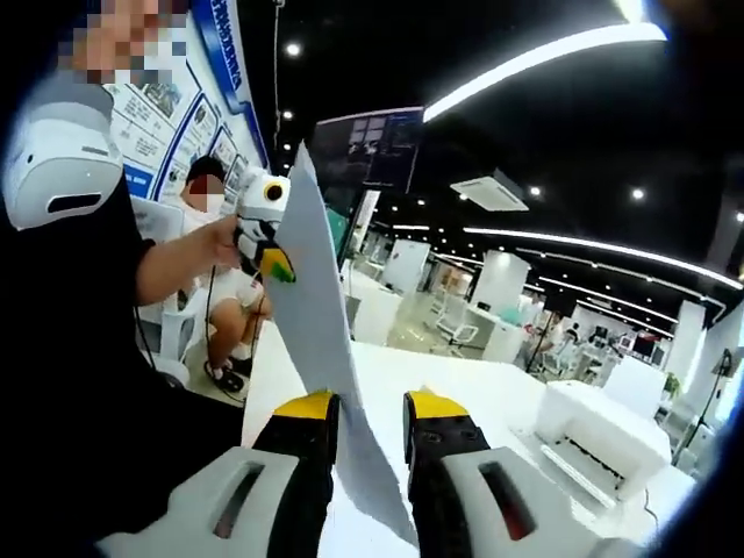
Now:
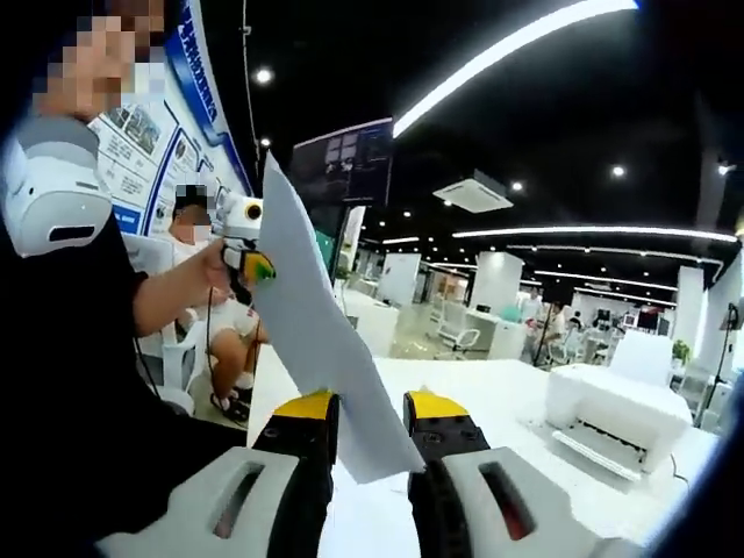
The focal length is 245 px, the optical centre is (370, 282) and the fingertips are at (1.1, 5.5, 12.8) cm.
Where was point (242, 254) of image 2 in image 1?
[259, 246]
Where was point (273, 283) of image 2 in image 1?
[291, 286]
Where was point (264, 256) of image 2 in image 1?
[283, 253]
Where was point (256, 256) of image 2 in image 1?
[274, 252]
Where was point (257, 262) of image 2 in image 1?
[275, 261]
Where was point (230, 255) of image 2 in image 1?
[245, 243]
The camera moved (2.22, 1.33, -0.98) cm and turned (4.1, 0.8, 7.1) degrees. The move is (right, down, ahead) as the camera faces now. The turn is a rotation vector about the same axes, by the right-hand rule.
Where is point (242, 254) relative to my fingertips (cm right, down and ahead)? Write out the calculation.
In image 1: (259, 246)
Lens distortion: too large to triangulate
Depth: about 27.8 cm
Right of the camera: about -16.2 cm
Down from the camera: about -3.6 cm
Offset = (right, down, depth) - fingertips = (-16.2, -3.6, 27.8) - (1.1, 5.5, 12.8) = (-17.3, -9.1, 15.0) cm
If I closed now, would that point be between the fingertips? no
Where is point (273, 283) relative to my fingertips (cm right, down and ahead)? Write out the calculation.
In image 1: (291, 286)
Lens distortion: too large to triangulate
Depth: about 25.4 cm
Right of the camera: about -10.6 cm
Down from the camera: about 0.1 cm
Offset = (right, down, depth) - fingertips = (-10.6, 0.1, 25.4) - (1.1, 5.5, 12.8) = (-11.7, -5.4, 12.6) cm
If I closed now, would that point be between the fingertips? no
